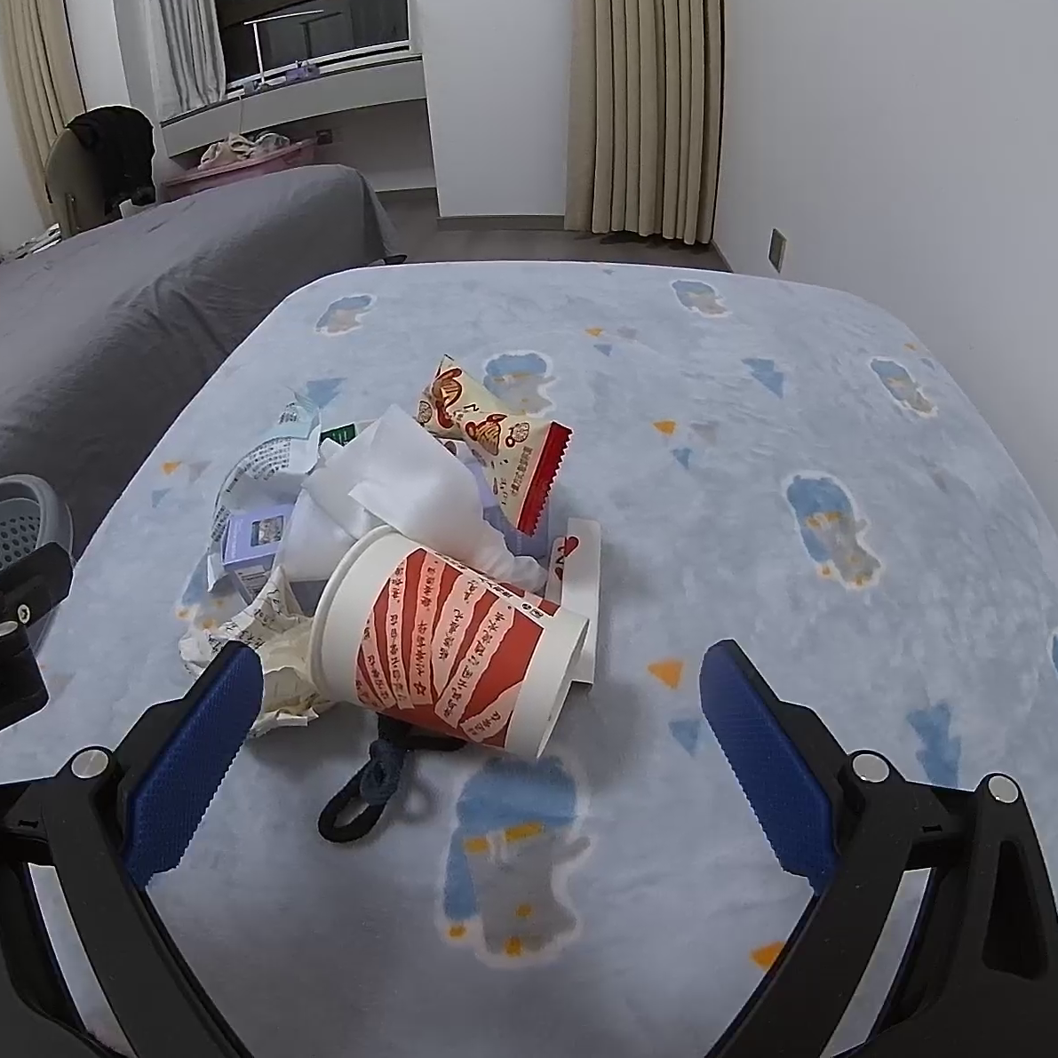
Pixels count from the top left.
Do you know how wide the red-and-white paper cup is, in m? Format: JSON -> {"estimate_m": 0.056}
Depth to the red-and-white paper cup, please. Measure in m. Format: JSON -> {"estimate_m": 0.167}
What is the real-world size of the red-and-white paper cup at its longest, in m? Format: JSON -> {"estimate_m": 0.084}
